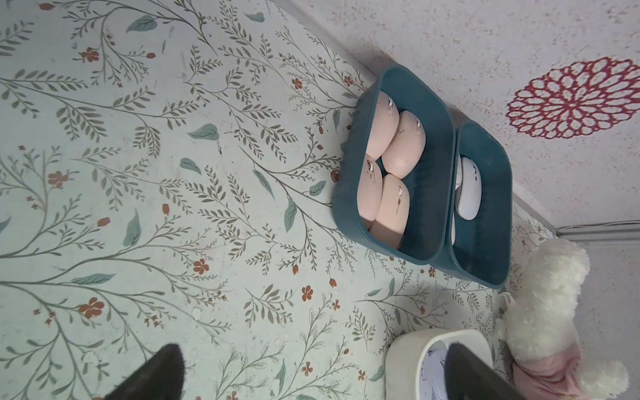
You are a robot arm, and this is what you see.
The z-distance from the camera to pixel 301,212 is 34.5 centimetres.
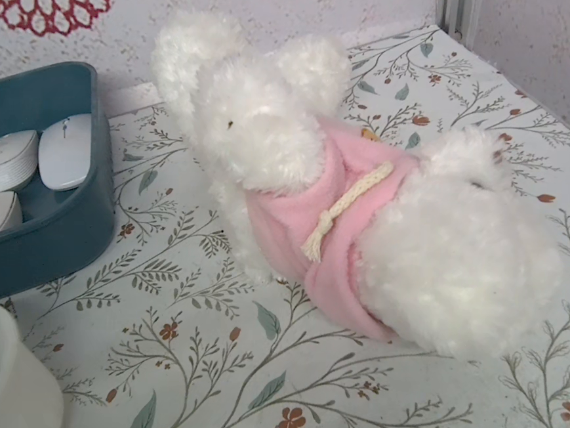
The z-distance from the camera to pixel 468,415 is 23.9 centimetres.
